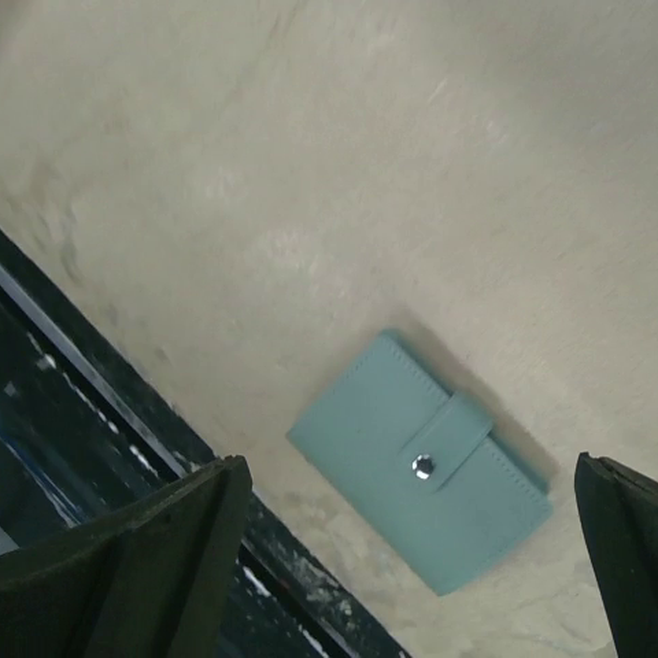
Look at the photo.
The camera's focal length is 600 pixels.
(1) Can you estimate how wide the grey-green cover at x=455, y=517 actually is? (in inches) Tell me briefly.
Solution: From the image, the width of the grey-green cover at x=455, y=517 is estimated at 4 inches.
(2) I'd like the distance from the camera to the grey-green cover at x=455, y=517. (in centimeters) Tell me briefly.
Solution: In this image, the depth of the grey-green cover at x=455, y=517 is roughly 26 centimeters.
